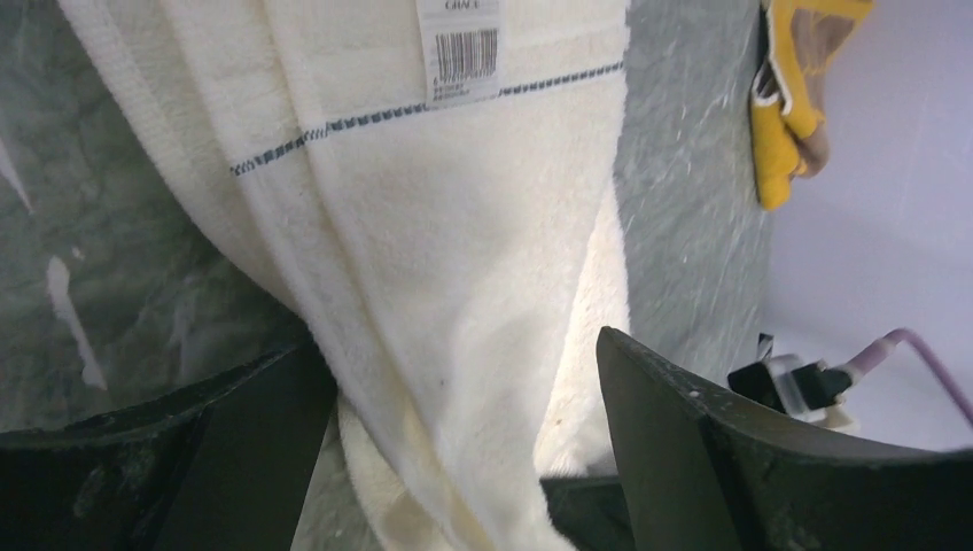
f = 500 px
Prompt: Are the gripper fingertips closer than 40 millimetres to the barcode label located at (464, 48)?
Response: No.

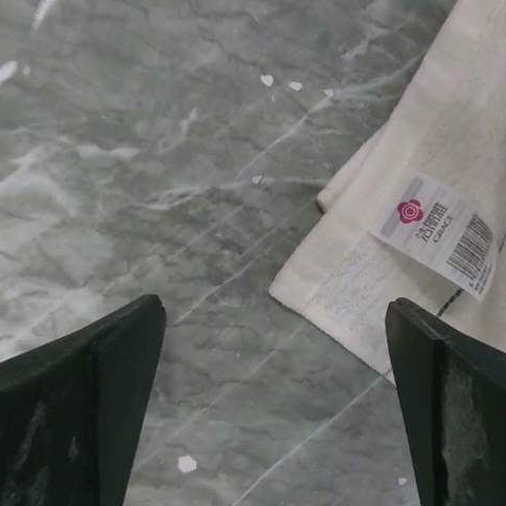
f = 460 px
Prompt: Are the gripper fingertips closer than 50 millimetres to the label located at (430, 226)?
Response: No.

